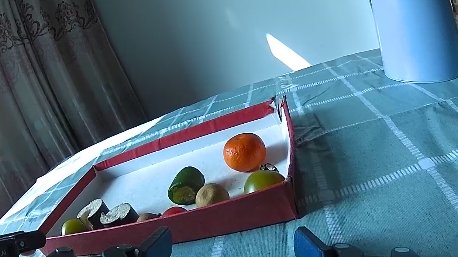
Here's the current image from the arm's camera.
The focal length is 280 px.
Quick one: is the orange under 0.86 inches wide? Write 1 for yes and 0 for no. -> 0
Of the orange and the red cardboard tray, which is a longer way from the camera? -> the red cardboard tray
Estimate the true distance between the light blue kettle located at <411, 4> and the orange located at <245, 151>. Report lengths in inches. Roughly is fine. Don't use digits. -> twelve inches
